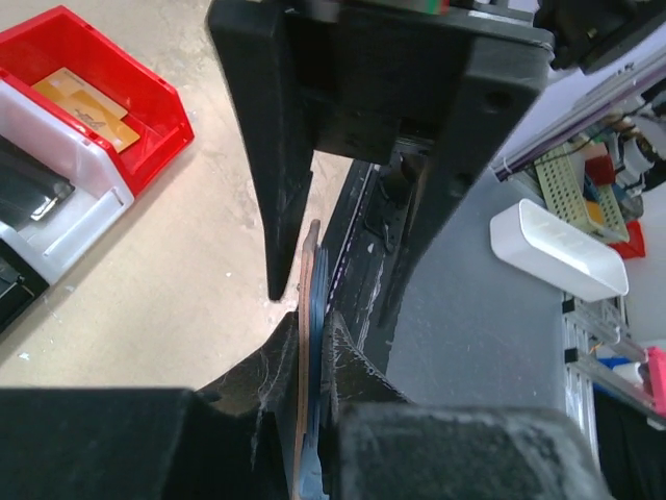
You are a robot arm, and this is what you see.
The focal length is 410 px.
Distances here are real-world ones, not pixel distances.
the spot at (548, 205) → the spot at (423, 128) length:
94 cm
nearer of the spot at (232, 39) and the spot at (423, 128):
the spot at (232, 39)
the spot at (597, 149) depth estimate:
107 cm
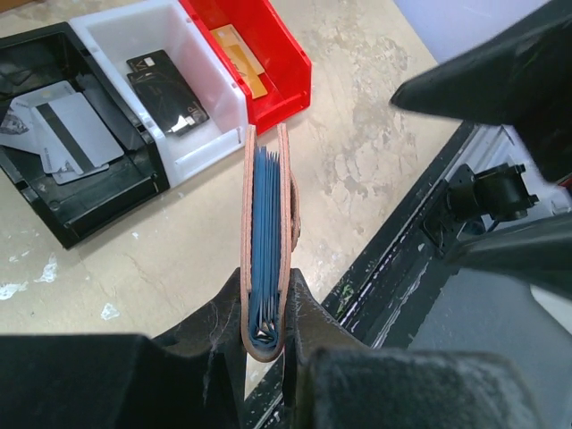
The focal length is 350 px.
the spot at (524, 54) → the spot at (249, 105) length:
32 cm
nearer of the spot at (249, 105) and the spot at (467, 104):
the spot at (467, 104)
the spot at (494, 146) depth estimate:
77 cm
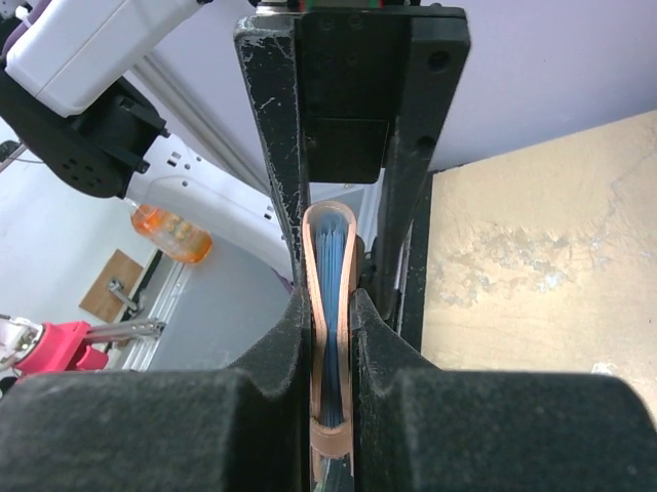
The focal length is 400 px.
the spot at (486, 128) → the spot at (30, 174) length:
269 cm
nearer of the spot at (211, 56) and the spot at (30, 174):
the spot at (211, 56)
the spot at (424, 195) depth estimate:
64 cm
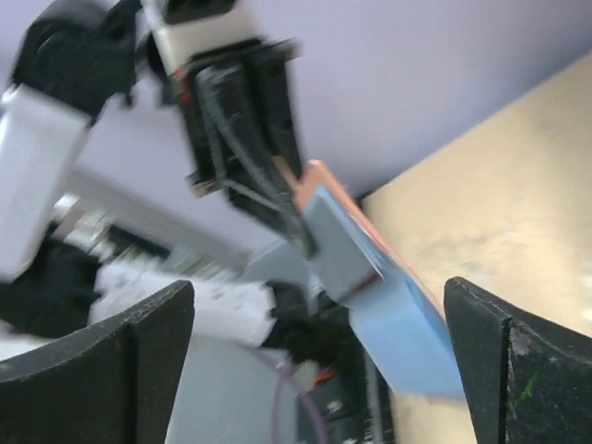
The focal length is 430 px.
the spot at (561, 388) → the spot at (78, 2) length:
36 cm
nearer of the spot at (378, 18) and the spot at (2, 121):
the spot at (2, 121)
the spot at (520, 400) depth estimate:
9 cm
